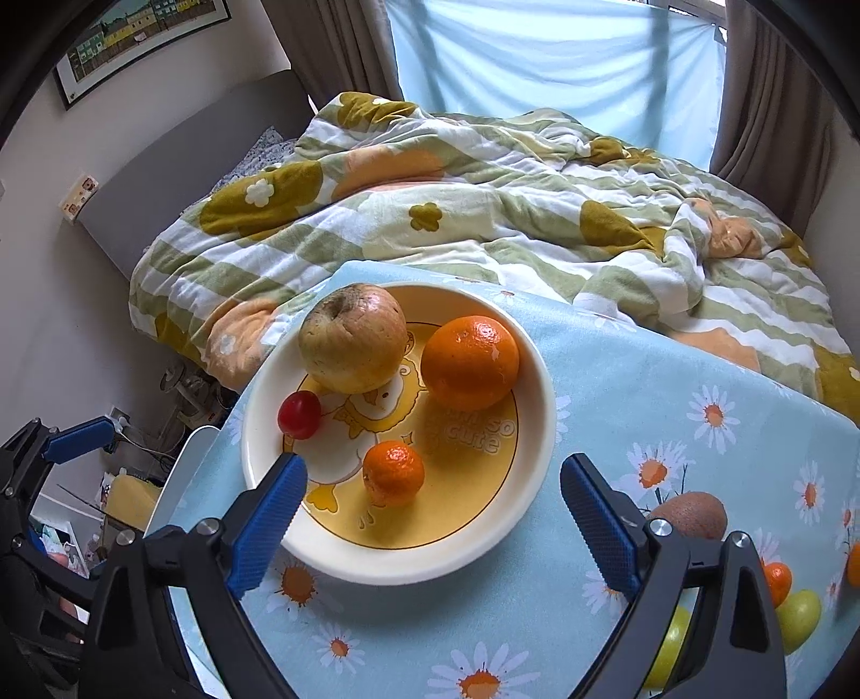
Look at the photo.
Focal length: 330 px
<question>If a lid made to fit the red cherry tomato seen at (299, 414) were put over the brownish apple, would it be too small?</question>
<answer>yes</answer>
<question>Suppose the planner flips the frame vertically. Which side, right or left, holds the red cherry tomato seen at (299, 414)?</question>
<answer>left</answer>
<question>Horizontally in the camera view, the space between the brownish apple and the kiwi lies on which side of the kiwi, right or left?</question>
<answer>left</answer>
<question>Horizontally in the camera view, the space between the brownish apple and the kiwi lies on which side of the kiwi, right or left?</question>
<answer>left</answer>
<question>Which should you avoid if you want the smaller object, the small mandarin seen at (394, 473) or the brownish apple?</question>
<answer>the brownish apple</answer>
